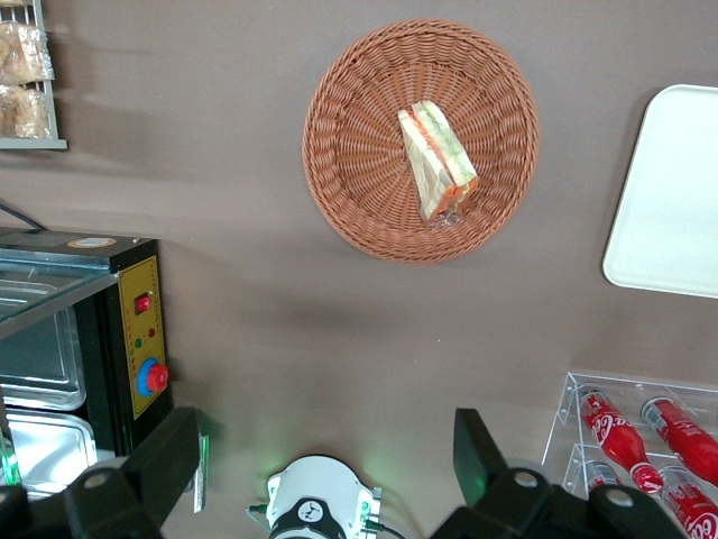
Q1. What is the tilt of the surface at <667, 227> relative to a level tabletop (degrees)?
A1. 1 deg.

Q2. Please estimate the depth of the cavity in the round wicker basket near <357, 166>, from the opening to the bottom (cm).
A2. 5 cm.

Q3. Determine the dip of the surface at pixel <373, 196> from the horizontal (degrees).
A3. 2 deg.

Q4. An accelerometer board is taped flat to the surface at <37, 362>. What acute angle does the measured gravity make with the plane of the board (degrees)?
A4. 88 deg.

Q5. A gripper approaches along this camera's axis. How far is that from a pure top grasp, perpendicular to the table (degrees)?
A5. 16 deg.

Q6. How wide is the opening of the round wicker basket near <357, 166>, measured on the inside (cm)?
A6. 28 cm.

